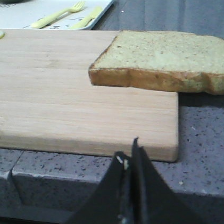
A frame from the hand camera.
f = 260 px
- From the wrist cam's point of view, where is the bread near [170, 61] relative to the gripper's aim, horizontally and vertically? In millimeters, please. Reply in plain English.
- Jog 40 mm to the right and 15 mm up.
- How far must you still advance to be level with the bread near [170, 61]? In millimeters, please. Reply in plain English.
- 153 mm.
